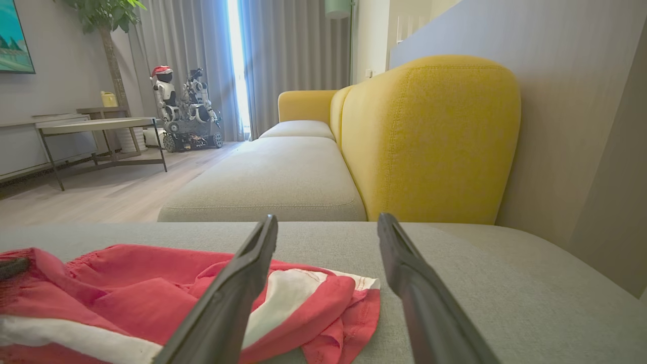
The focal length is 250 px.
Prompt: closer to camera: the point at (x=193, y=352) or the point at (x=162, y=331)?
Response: The point at (x=193, y=352).

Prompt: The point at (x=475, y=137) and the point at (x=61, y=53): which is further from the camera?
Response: The point at (x=61, y=53).

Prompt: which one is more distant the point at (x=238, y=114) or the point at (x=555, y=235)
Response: The point at (x=238, y=114).

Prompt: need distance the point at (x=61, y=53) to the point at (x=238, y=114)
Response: 75.0 in.

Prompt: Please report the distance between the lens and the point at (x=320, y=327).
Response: 8.1 in.

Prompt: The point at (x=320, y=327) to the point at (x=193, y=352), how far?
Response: 6.6 in.

